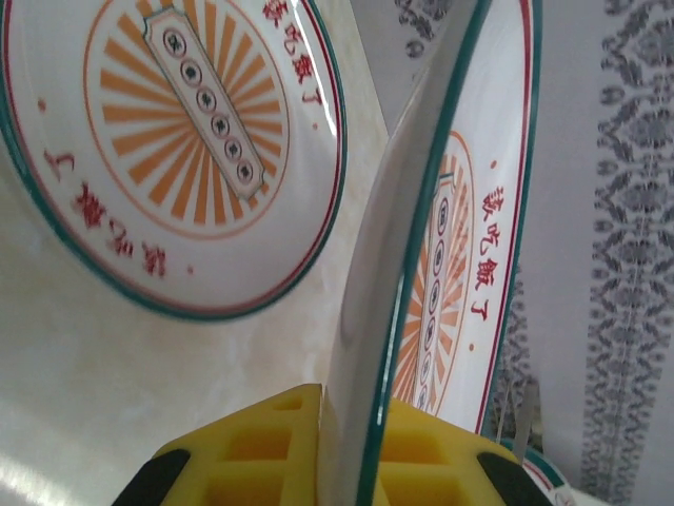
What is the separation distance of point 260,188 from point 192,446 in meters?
0.20

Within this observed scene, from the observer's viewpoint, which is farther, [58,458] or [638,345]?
[638,345]

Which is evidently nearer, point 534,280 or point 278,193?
point 278,193

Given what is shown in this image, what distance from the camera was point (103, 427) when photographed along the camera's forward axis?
0.18 m

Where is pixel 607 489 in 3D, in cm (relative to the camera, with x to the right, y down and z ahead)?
(45.2, 38.0, 66.8)

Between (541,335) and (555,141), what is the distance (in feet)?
0.84

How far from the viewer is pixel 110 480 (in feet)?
0.60

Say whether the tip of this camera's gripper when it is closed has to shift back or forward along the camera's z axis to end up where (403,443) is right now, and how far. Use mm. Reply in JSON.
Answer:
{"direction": "back", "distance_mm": 22}

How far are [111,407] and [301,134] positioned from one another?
19.7cm

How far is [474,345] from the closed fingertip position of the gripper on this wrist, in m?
0.11

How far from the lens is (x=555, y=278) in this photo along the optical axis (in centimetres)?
42.2

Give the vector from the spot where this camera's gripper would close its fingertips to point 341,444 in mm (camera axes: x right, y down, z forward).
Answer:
(1, -8, -36)

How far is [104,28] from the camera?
0.17 meters

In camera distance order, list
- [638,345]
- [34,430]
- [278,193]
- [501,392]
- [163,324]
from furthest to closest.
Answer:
1. [501,392]
2. [638,345]
3. [278,193]
4. [163,324]
5. [34,430]

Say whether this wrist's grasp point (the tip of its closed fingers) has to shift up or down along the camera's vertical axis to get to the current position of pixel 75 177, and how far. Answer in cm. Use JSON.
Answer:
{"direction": "up", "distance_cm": 6.6}

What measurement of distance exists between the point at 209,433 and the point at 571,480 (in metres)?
0.84

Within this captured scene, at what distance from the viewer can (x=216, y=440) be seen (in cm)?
6.8

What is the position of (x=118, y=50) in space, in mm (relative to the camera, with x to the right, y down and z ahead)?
(-91, -88, 176)

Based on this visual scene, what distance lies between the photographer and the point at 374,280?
2.40 inches

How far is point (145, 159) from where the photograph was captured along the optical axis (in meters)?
0.19

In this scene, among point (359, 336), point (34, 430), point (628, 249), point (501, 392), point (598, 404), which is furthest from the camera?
point (501, 392)

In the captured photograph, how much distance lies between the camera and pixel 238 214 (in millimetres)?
239

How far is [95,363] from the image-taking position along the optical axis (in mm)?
176

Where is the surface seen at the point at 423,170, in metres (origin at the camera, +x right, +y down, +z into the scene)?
(0.014, -0.013, 0.062)

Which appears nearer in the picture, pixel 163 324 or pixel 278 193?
pixel 163 324

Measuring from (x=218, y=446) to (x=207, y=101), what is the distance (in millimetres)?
193

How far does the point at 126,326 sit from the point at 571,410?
59.6 centimetres
